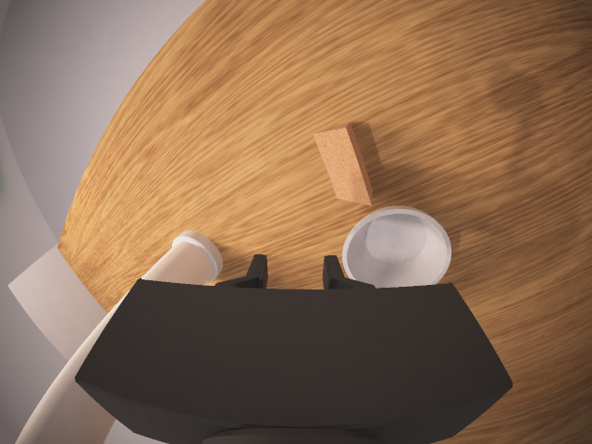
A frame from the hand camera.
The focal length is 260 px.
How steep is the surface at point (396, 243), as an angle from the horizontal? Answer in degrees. 0°.
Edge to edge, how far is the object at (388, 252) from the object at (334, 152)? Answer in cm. 0.7 centimeters.
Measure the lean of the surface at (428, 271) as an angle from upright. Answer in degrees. 21°.
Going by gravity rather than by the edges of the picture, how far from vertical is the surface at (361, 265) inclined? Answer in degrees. 24°.
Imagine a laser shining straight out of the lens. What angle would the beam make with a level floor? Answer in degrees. 56°.
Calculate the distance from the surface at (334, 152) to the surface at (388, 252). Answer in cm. 13.6 centimeters.
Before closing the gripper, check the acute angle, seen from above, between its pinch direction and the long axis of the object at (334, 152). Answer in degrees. 66°.
